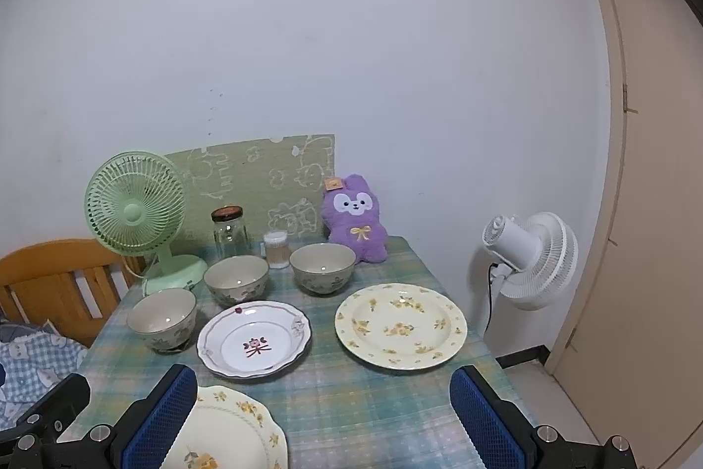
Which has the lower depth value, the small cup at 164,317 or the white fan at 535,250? The small cup is the nearer one.
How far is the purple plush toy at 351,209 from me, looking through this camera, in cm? Its depth is about 66.6 cm.
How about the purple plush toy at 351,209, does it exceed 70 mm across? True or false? true
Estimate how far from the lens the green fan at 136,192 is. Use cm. Estimated at 46.1 cm.
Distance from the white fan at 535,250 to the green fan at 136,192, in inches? It comes to 36.2 in.
